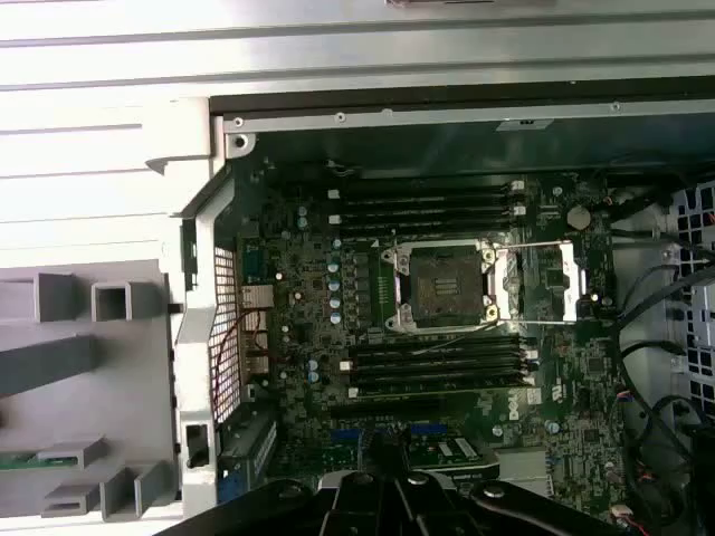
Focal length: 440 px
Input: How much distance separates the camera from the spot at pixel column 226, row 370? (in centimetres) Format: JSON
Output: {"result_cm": 28.5}
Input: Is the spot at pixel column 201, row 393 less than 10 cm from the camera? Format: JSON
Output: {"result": false}
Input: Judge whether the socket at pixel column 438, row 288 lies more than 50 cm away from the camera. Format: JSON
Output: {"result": false}
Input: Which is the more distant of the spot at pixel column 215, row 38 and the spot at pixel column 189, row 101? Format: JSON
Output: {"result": "spot at pixel column 215, row 38"}
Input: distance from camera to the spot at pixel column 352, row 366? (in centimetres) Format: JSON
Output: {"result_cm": 35.4}
